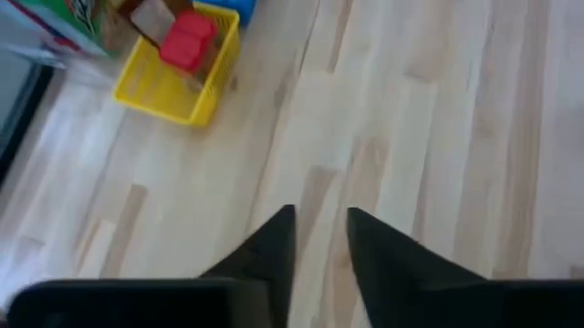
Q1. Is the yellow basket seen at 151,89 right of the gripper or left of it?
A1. left

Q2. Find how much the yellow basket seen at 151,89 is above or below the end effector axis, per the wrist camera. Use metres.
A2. up 0.019

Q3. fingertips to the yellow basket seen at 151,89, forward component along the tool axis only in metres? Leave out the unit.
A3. 0.303

